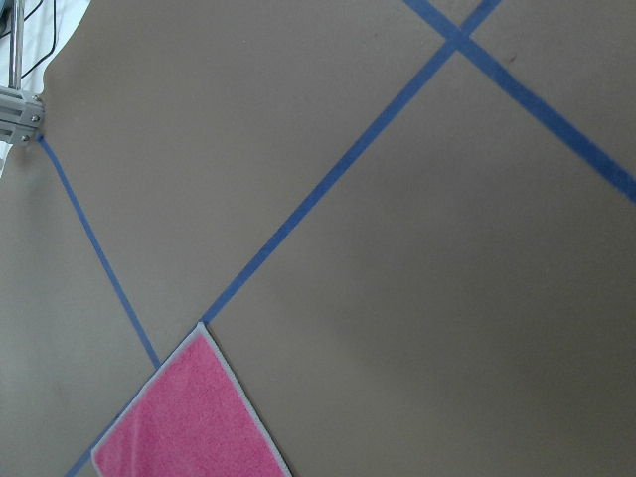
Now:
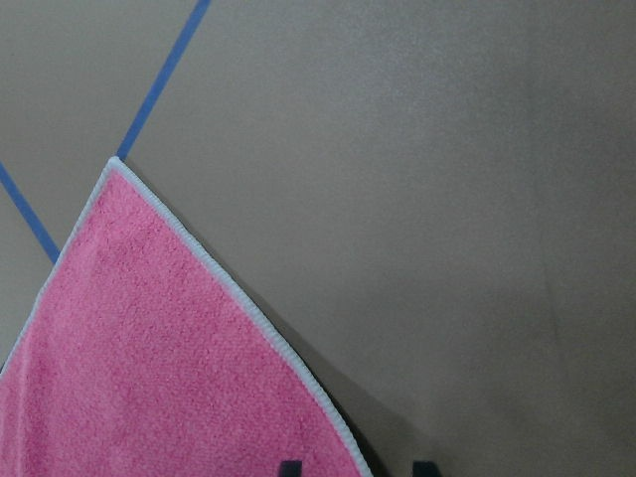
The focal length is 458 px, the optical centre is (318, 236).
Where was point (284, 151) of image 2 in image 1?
[309, 383]
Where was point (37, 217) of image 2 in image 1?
[143, 329]
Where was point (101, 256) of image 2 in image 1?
[190, 385]
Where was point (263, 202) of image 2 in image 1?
[294, 406]
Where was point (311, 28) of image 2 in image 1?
[334, 314]
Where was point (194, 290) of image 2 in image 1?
[249, 438]
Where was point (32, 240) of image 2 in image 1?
[139, 344]
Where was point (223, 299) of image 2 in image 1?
[265, 452]
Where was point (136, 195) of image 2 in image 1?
[215, 358]
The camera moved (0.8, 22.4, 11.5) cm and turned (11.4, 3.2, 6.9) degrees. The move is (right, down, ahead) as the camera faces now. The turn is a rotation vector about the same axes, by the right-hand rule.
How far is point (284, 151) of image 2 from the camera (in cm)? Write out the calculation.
In image 1: (309, 383)
Lens distortion: small
With the camera's turn undone = (309, 383) rotated by (-11.4, -3.2, -6.9) degrees = (307, 494)
Shift in y = 494 - 151 = 343 px
Pixels from centre = 494 - 236 = 258 px
Depth = (focal length * move down - pixels from centre * move ahead) / shift = (458 * 22.4 - 258 * 11.5) / 343 = (10259.2 - 2967) / 343 = 7292.2 / 343 = 21.3 cm
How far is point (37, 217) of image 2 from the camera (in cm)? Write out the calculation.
In image 1: (143, 329)
Lens distortion: small
With the camera's turn undone = (143, 329) rotated by (-11.4, -3.2, -6.9) degrees = (119, 457)
Shift in y = 457 - 217 = 240 px
Pixels from centre = 457 - 236 = 221 px
Depth = (focal length * move down - pixels from centre * move ahead) / shift = (458 * 22.4 - 221 * 11.5) / 240 = (10259.2 - 2541.5) / 240 = 7717.7 / 240 = 32.2 cm
